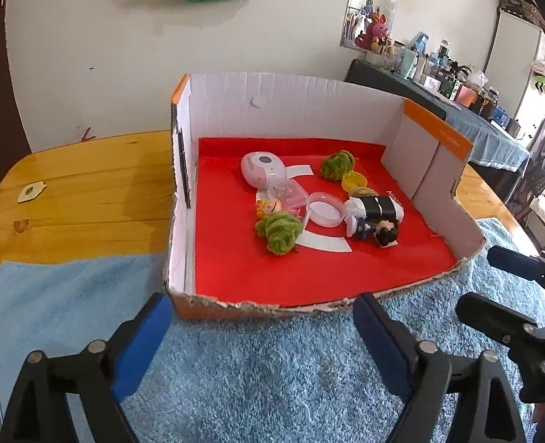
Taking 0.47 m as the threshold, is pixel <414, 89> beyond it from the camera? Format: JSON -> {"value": true}
